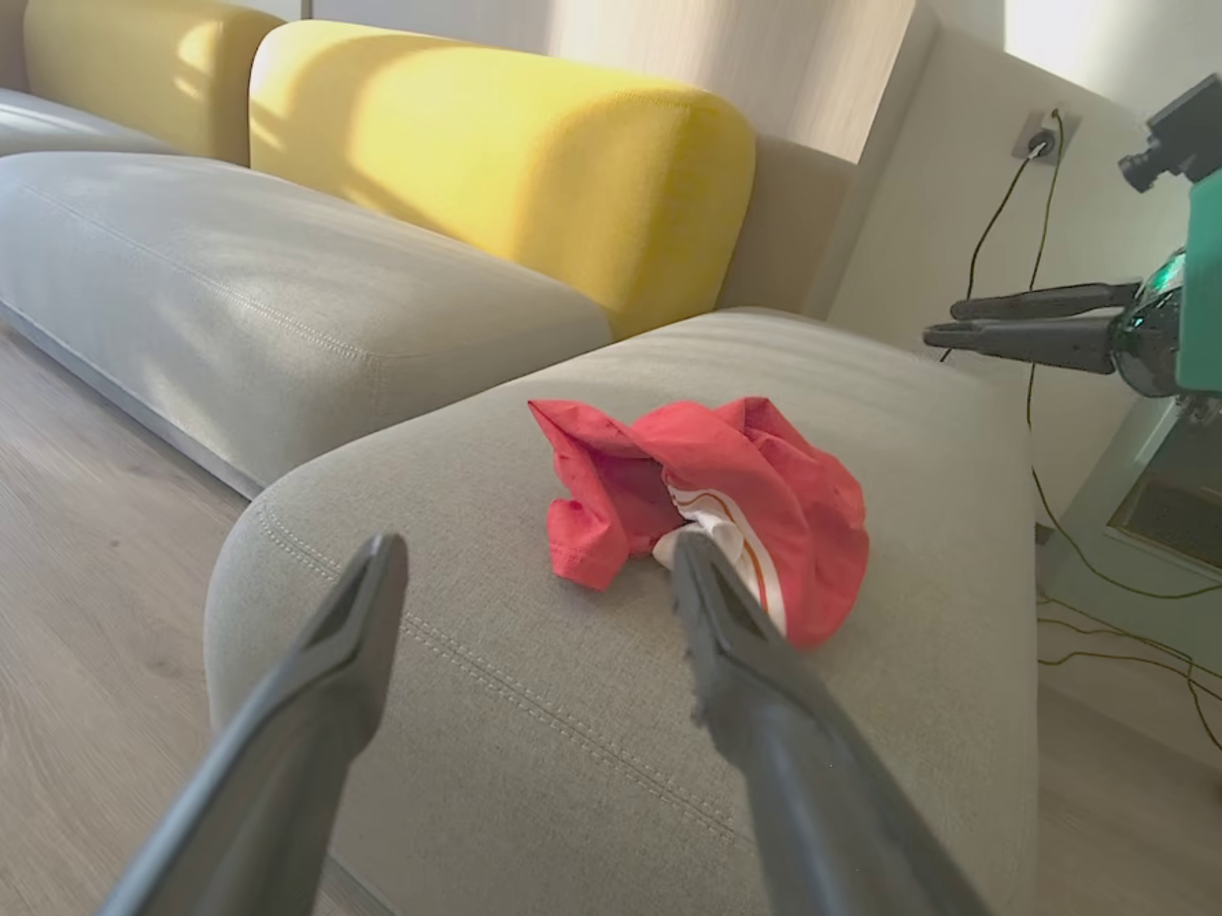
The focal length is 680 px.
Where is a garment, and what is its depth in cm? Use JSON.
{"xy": [716, 471], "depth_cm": 36.3}
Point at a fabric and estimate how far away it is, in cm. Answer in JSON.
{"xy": [569, 162], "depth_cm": 107.4}
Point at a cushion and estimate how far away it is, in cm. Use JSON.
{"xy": [277, 320], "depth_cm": 77.7}
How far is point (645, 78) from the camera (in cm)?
106.1
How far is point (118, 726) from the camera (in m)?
0.65
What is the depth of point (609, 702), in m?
0.35
